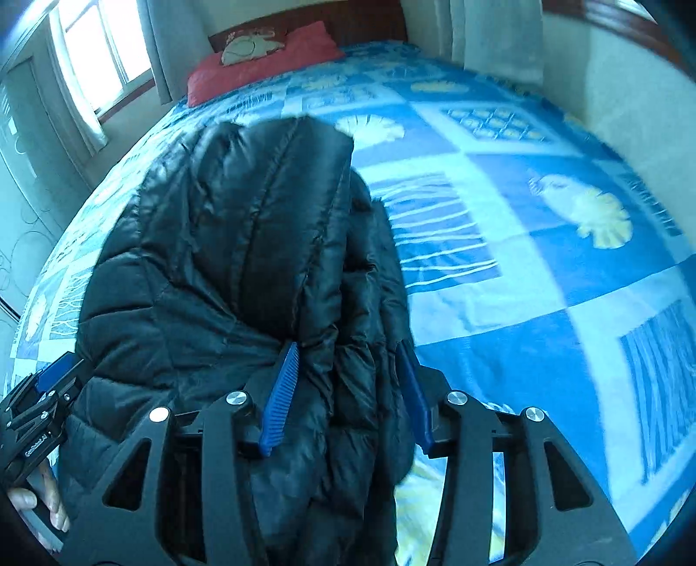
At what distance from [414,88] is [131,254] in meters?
0.638

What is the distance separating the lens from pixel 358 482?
10.3cm

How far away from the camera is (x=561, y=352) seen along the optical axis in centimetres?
14.5

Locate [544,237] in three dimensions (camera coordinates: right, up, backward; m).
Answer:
(0.184, 0.042, -0.201)

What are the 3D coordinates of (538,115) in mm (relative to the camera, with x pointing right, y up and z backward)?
(384, 338, -362)

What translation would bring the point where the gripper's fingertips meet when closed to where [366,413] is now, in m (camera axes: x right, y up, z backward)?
(0.008, -0.027, 0.009)

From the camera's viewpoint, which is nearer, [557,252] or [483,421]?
[483,421]

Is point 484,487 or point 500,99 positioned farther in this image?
point 500,99

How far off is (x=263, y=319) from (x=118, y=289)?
9.6cm

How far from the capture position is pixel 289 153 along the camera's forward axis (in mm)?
144

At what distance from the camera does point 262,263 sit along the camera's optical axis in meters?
0.130

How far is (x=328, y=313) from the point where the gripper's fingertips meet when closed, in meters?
0.024

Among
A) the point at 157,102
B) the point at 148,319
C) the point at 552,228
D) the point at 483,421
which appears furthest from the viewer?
the point at 157,102

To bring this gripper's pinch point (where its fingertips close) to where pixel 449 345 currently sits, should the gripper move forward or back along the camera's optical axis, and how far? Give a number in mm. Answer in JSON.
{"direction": "forward", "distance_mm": 40}

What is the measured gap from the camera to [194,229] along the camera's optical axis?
0.134 meters

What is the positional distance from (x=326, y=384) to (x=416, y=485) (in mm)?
86

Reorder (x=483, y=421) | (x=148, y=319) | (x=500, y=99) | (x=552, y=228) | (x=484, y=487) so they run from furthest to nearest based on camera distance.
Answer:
(x=500, y=99), (x=552, y=228), (x=148, y=319), (x=483, y=421), (x=484, y=487)

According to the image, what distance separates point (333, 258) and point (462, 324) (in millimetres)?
104

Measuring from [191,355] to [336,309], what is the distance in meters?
0.081

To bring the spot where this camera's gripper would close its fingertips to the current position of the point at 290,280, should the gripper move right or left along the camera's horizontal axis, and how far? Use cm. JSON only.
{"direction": "left", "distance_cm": 2.9}

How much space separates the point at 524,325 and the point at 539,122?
0.447 m

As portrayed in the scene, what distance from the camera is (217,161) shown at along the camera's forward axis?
0.142 meters

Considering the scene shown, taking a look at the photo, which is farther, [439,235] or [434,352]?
[439,235]

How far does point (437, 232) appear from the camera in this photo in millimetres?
227

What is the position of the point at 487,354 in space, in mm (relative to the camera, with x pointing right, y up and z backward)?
(94, -48, -160)

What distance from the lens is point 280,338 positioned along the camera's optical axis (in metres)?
0.134

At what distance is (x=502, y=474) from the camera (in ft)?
0.370
